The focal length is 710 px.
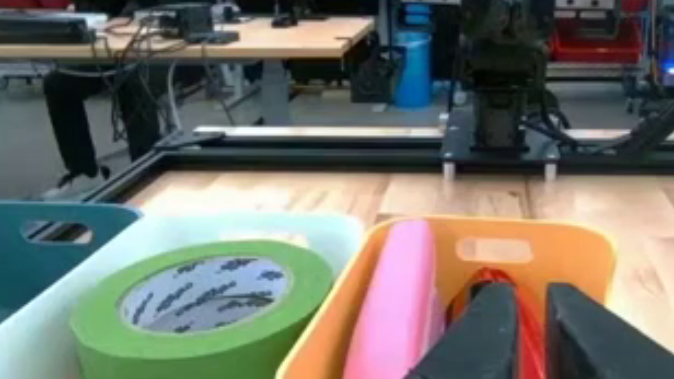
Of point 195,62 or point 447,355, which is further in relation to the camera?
point 195,62

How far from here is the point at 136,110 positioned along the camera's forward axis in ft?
7.31

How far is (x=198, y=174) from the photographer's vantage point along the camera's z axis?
79.9cm

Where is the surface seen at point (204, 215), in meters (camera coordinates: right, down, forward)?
(-0.080, 0.017, 0.466)

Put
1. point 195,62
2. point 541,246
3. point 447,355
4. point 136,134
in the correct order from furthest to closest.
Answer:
point 136,134
point 195,62
point 541,246
point 447,355

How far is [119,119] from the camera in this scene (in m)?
2.26

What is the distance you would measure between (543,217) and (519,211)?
2.5 cm

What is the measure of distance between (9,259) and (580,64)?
388.9cm

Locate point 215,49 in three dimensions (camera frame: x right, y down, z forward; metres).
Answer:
(-0.319, -0.383, 2.038)

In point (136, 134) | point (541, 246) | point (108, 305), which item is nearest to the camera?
point (108, 305)

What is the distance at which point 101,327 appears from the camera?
33.8 centimetres

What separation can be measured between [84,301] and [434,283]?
18.2cm

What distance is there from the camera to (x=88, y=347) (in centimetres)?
32.6

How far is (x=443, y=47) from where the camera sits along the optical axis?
13.491ft

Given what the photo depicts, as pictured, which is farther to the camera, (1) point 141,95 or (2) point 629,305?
(1) point 141,95

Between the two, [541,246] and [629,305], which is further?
[629,305]

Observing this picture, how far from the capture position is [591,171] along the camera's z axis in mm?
731

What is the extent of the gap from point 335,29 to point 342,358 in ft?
6.95

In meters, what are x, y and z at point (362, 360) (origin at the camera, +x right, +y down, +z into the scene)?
(0.012, 0.076, 0.320)

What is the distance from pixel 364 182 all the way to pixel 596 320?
65.5cm

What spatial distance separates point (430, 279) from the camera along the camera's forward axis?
0.37 metres

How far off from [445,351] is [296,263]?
30.8 centimetres

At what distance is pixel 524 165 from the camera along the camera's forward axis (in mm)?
733
